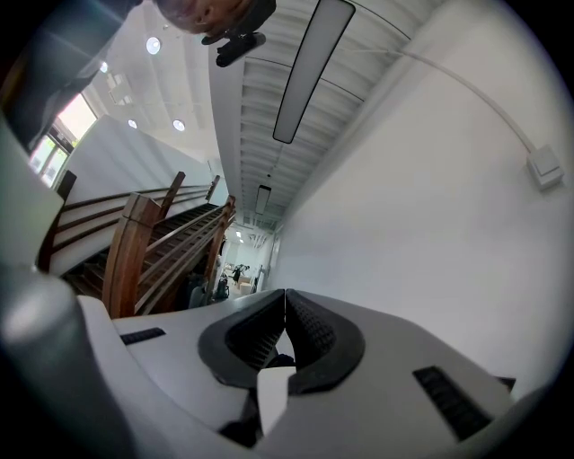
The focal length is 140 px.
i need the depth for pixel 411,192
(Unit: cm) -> 43.2 cm
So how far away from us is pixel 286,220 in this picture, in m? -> 2.979 m
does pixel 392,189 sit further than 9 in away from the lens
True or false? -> true
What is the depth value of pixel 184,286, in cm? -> 173.2 cm
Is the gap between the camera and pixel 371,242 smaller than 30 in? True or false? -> true
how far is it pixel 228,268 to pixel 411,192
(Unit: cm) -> 449.3 cm
